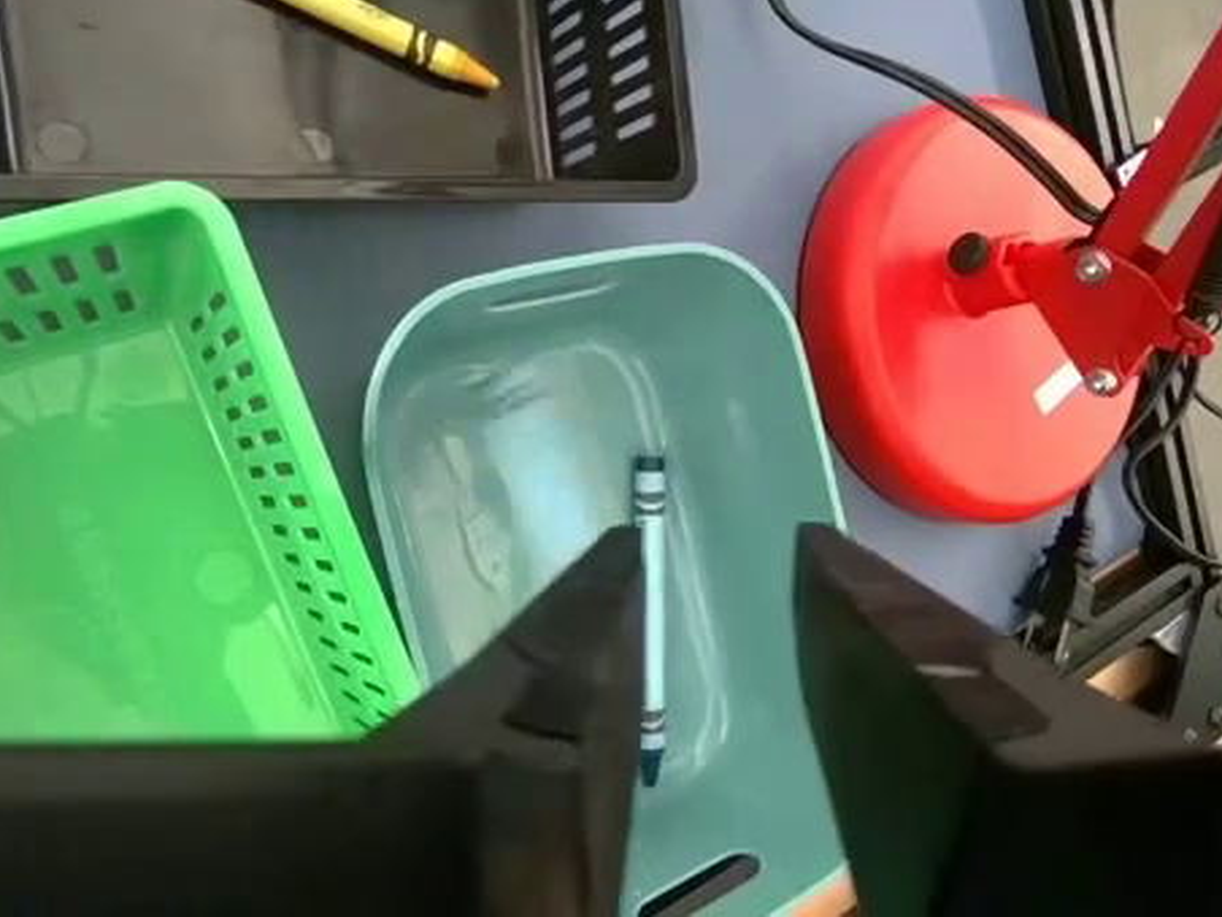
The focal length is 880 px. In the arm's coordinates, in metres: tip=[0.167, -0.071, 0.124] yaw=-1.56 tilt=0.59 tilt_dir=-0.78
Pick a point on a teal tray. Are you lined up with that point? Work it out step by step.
Teal tray: at (455, 431)
Spot straight below the gripper: (455, 516)
Error right in the image: about 0.000 m
Error up in the image: about 0.022 m
Image right, in the arm's axes = (cos(yaw), sin(yaw)) = (cos(-1.56), sin(-1.56)) = (0.011, -1.000)
Image up, in the arm's axes = (-sin(yaw), cos(yaw)) = (1.000, 0.011)
Move = error right * image right + error up * image up = 0.000 * (0.011, -1.000) + 0.022 * (1.000, 0.011) = (0.022, 0.000) m
Target = tip + move = (0.167, -0.071) + (0.022, 0.000) = (0.189, -0.071) m
Distance to move = sqrt(0.022^2 + 0.000^2) = 0.022 m
Lined up (within 0.02 m)? 0.022 >= 0.02, so no
